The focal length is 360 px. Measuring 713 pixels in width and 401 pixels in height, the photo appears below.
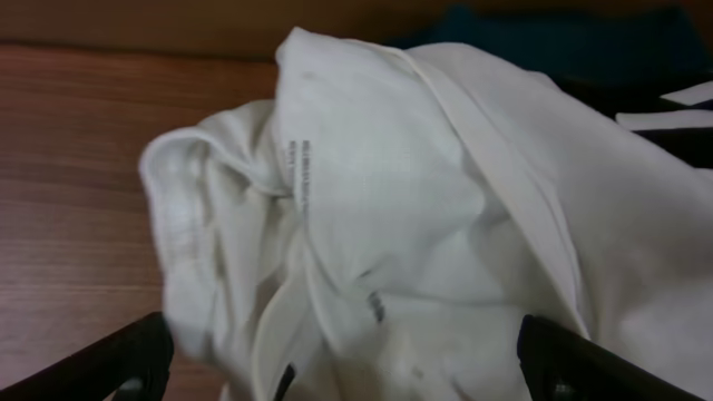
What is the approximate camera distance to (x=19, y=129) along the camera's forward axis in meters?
0.23

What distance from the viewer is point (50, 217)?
0.22 metres

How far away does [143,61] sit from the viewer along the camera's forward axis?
0.26 meters

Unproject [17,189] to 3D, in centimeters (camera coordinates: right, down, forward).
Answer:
(-21.0, -0.6, 22.4)

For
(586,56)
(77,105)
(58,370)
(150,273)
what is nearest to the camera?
(58,370)

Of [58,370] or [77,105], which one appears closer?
[58,370]

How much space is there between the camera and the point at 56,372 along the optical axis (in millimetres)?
62

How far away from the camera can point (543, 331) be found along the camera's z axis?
0.09m

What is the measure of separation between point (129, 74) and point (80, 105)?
0.126 ft

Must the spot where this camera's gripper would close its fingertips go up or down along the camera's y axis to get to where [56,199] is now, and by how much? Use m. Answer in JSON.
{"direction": "up", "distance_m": 0.034}

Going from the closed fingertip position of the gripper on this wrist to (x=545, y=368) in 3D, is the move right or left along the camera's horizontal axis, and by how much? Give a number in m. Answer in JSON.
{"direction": "right", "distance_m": 0.045}

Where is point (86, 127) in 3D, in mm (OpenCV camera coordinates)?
(-180, -48, 241)

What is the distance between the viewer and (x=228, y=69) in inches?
10.57

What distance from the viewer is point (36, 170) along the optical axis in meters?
0.23

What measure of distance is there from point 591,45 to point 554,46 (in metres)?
0.02

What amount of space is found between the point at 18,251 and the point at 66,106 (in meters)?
0.10

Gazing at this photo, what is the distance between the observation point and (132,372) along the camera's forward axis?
77mm

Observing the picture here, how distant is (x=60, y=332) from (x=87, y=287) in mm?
26

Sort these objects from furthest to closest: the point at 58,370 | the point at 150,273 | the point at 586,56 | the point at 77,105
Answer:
the point at 77,105 → the point at 150,273 → the point at 586,56 → the point at 58,370

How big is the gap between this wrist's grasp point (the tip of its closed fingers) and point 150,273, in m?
0.18

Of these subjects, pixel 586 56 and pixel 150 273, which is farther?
pixel 150 273

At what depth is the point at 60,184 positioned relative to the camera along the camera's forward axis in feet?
0.75

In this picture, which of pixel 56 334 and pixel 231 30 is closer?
pixel 56 334

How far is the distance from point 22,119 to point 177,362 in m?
0.19

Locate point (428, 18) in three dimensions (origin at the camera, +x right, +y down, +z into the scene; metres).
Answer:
(0.049, -0.118, 0.235)

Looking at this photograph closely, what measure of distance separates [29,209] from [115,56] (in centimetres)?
12.0

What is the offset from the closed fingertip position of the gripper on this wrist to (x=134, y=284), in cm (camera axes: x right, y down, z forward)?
(-13.2, 1.7, 12.2)
